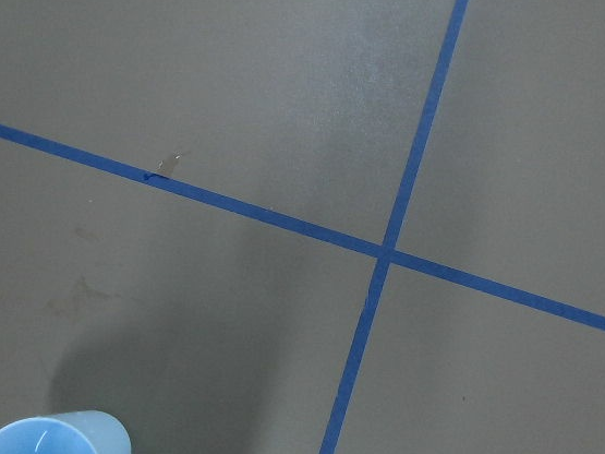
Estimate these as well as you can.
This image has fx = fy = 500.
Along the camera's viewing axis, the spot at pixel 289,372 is 0.365 meters out.
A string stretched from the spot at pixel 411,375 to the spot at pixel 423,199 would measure 0.134 meters.
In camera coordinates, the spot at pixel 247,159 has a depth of 0.393 meters.
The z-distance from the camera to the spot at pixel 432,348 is 0.372 meters.
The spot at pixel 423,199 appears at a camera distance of 0.392 meters.
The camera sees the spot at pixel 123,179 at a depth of 0.387 meters.
